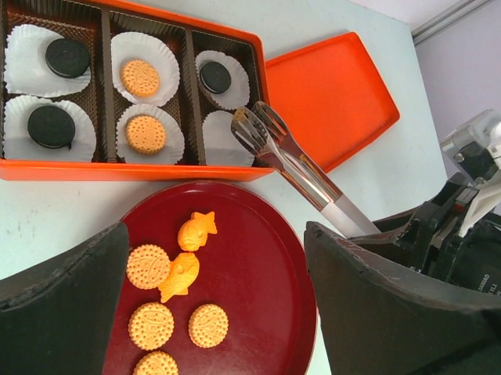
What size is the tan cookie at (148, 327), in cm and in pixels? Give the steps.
Actual span ≈ 4.7 cm
Edges: (134, 342), (168, 309)
Span in the image = sqrt((168 - 134)^2 + (342 - 309)^2) = 47 px
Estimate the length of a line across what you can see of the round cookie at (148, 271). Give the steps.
Actual span ≈ 4.8 cm
Edges: (148, 244), (148, 289)
Span in the image = 289 - 244 = 45 px
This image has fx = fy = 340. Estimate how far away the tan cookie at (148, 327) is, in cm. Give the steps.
Distance from the camera = focal length * actual span / span in the image = 340 * 4.7 / 47 = 34.0 cm
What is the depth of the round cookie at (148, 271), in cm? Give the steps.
Distance from the camera = focal length * actual span / span in the image = 340 * 4.8 / 45 = 36.3 cm
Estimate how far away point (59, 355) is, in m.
0.084
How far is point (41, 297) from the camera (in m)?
0.076
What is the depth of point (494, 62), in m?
0.712
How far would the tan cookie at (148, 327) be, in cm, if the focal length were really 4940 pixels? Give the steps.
Distance from the camera = focal length * actual span / span in the image = 4940 * 4.7 / 47 = 494.0 cm
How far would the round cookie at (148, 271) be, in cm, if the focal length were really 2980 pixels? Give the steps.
Distance from the camera = focal length * actual span / span in the image = 2980 * 4.8 / 45 = 317.9 cm
